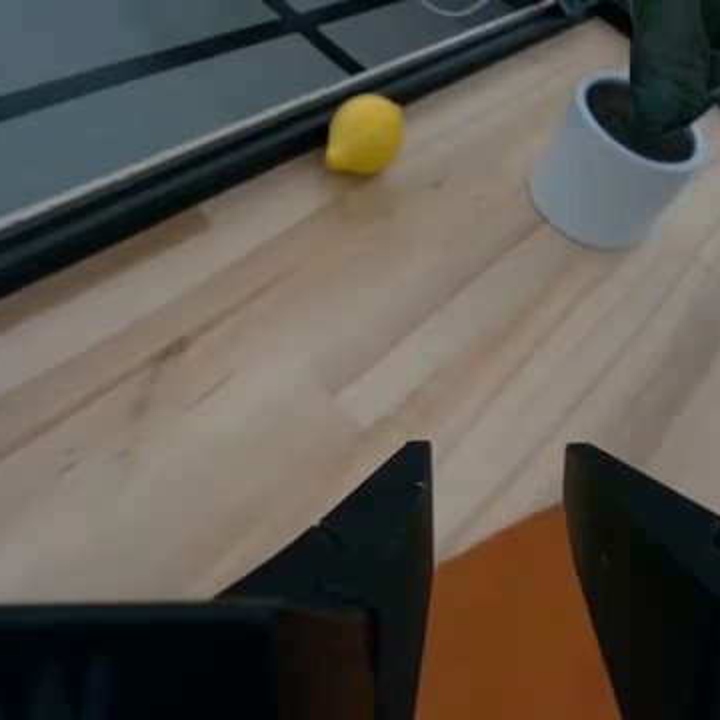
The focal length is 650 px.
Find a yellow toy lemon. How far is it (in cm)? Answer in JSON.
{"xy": [365, 137], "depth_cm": 38.5}
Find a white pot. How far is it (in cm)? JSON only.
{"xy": [605, 189], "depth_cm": 40.8}
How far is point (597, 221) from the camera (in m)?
0.43
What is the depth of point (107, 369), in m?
0.29
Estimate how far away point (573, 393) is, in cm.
37.0
